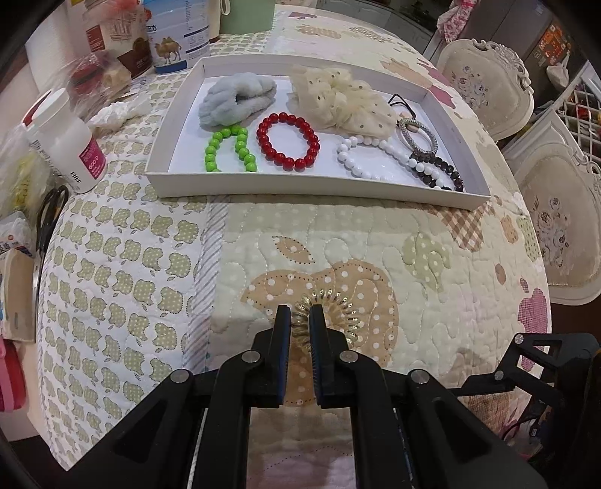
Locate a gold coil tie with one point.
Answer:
(330, 312)

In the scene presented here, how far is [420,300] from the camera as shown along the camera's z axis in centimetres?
17.1

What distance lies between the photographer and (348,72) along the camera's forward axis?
0.724 feet

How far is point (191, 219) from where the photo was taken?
163 millimetres

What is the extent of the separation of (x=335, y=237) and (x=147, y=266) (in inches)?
5.76

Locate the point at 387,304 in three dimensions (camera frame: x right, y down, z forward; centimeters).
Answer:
(6.6, 3.9, 16.5)

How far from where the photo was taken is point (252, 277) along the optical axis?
0.157 metres

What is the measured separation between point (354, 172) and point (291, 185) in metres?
0.067

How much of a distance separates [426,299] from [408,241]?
0.053 metres

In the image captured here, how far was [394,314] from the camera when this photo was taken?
16.3 cm

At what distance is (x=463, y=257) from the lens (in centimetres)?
19.4

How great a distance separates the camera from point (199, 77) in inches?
8.25

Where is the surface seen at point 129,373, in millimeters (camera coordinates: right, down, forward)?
(-124, 87, 116)

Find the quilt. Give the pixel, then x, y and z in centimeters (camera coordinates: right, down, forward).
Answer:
[375,240], at (6.1, -1.0, 18.2)

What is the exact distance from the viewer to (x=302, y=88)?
186 millimetres

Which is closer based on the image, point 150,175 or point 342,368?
point 342,368

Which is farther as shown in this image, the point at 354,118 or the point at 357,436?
the point at 354,118

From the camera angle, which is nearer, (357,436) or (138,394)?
(357,436)

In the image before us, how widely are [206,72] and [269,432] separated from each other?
1.281 ft
